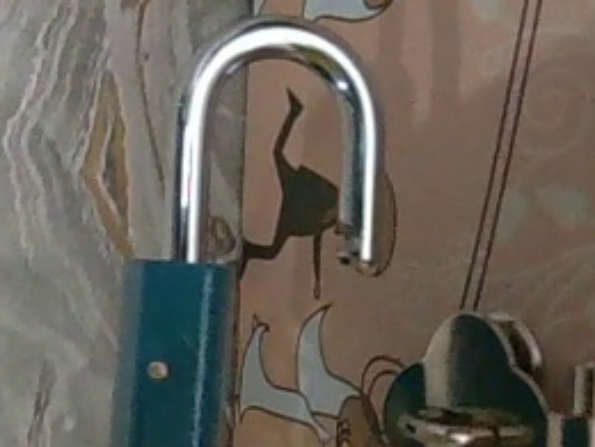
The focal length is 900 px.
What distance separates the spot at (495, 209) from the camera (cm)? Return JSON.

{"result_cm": 9.1}

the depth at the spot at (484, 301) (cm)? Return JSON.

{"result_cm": 9.1}

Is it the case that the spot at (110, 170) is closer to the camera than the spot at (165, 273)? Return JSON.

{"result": false}

